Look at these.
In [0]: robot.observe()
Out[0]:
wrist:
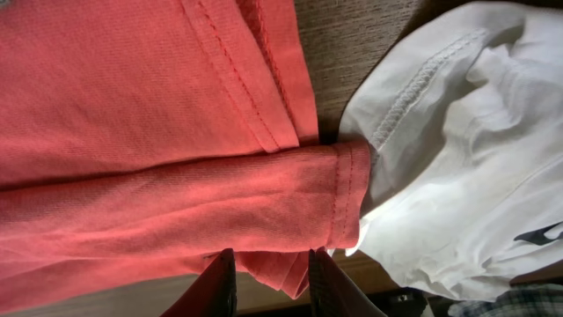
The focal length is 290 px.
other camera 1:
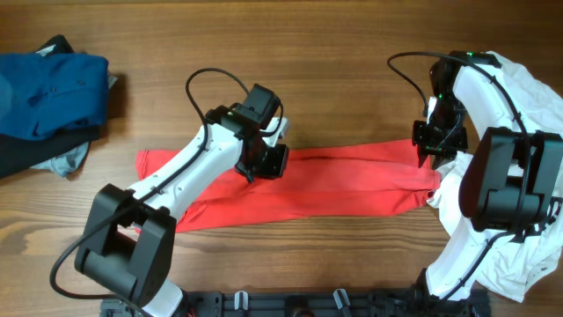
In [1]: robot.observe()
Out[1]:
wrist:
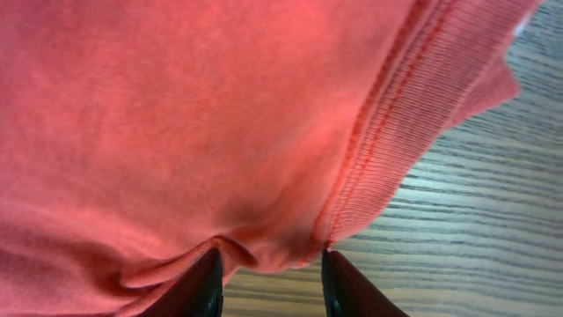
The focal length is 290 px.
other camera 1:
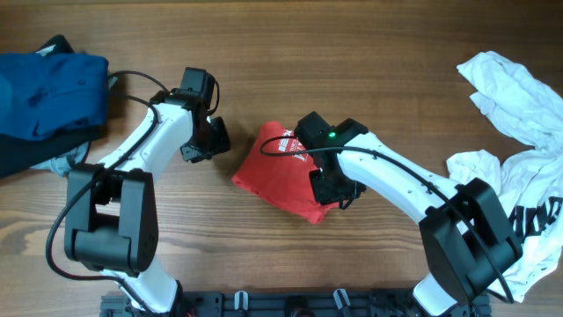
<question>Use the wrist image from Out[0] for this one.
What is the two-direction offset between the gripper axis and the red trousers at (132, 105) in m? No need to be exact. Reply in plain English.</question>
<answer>Needs 0.05 m to the left and 0.05 m up to point at the red trousers at (132, 105).</answer>
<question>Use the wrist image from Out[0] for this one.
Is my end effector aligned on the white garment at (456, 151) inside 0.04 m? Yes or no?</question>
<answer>No</answer>
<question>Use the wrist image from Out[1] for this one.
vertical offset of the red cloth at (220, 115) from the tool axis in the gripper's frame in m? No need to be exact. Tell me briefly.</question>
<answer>Estimate: 0.04 m up.</answer>
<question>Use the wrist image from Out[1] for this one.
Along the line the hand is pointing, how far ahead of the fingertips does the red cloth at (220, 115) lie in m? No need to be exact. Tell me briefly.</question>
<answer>It's 0.03 m.</answer>
